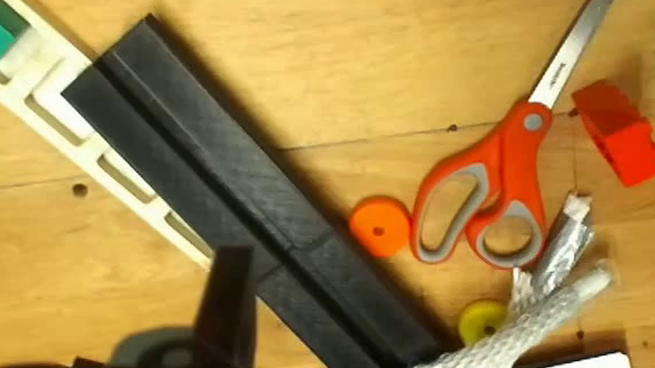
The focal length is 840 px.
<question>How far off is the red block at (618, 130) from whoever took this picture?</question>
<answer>approx. 0.411 m</answer>
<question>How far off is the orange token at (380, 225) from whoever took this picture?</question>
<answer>approx. 0.493 m</answer>
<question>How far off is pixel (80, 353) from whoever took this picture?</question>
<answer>approx. 0.550 m</answer>
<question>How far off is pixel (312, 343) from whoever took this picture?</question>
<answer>approx. 0.505 m</answer>
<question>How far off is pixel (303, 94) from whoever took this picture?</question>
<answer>approx. 0.468 m</answer>
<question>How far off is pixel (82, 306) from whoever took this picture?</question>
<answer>approx. 0.534 m</answer>
